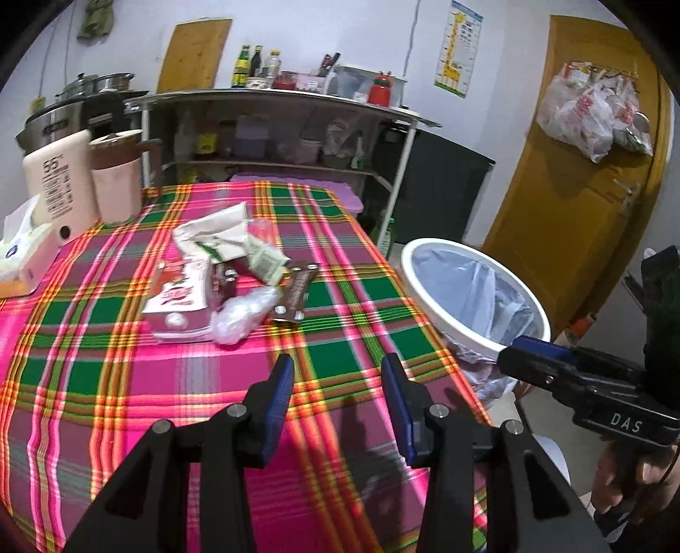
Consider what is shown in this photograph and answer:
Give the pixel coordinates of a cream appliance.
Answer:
(55, 179)

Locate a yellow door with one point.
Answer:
(574, 170)

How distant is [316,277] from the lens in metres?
0.272

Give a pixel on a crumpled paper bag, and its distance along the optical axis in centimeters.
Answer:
[213, 238], 22.9 centimeters

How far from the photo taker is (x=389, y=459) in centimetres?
14.2

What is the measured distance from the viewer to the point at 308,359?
0.194 metres

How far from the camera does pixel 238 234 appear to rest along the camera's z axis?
0.224 metres

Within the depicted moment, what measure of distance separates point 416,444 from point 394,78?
4.061 ft

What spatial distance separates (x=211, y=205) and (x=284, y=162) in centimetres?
83.1

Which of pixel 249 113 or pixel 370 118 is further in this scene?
pixel 370 118

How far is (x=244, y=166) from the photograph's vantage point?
108.7 cm

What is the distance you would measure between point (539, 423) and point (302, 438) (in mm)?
972

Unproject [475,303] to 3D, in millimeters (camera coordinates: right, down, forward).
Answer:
(246, 20, 415)

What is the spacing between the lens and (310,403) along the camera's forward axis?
0.166 meters

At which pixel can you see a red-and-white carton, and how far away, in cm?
(179, 302), 16.1 cm

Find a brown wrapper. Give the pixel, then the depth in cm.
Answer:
[296, 294], 23.4 cm

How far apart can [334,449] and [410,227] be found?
144.1cm

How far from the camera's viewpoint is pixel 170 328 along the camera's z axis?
0.524 feet

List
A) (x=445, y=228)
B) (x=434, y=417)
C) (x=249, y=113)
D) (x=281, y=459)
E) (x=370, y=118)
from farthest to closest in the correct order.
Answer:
(x=445, y=228)
(x=370, y=118)
(x=249, y=113)
(x=281, y=459)
(x=434, y=417)

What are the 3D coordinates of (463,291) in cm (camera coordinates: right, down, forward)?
(22.1, -0.2, 41.9)

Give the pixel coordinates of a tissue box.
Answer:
[21,255]

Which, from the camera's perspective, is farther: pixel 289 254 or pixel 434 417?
pixel 289 254

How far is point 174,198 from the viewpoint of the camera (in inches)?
14.40
